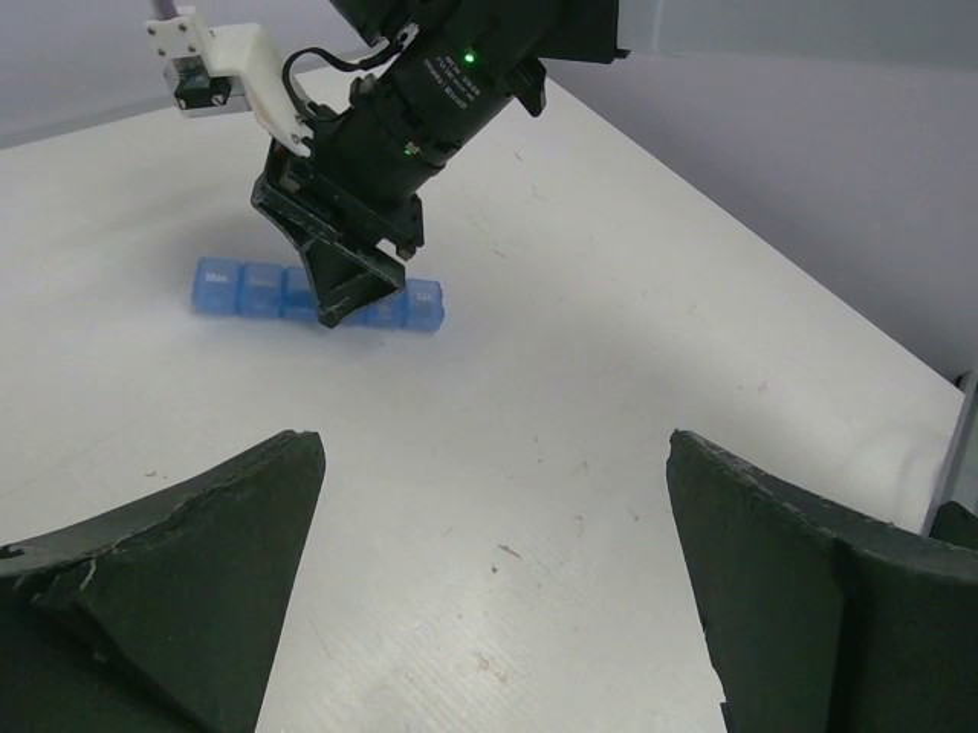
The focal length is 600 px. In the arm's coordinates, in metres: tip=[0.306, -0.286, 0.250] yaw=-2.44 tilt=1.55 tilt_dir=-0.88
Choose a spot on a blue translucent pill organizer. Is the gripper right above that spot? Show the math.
Blue translucent pill organizer: at (229, 286)
Spot straight below the gripper: (374, 655)
Gap right in the image ≈ -0.130 m
Gap up in the image ≈ 0.215 m
Image right, in the arm's axes = (cos(yaw), sin(yaw)) = (cos(-2.44), sin(-2.44)) = (-0.764, -0.645)
Image up, in the arm's axes = (-sin(yaw), cos(yaw)) = (0.645, -0.764)
Move = gap right * image right + gap up * image up = -0.130 * (-0.764, -0.645) + 0.215 * (0.645, -0.764) = (0.238, -0.080) m
New position = tip + move = (0.306, -0.286) + (0.238, -0.080) = (0.544, -0.366) m
Length of the move = sqrt(0.238^2 + (-0.080)^2) = 0.251 m
Lined up (within 0.02 m)? 0.251 >= 0.02, so no
